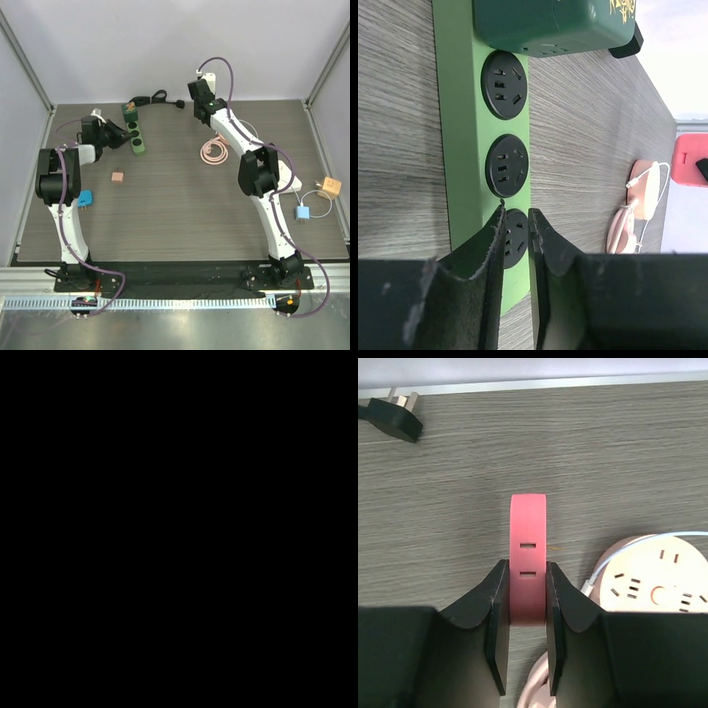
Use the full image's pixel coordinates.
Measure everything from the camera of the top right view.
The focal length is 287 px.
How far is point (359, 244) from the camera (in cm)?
13.1
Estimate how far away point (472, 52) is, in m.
0.137
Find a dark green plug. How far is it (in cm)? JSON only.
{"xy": [553, 25], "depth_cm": 11.1}
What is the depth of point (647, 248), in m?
0.633
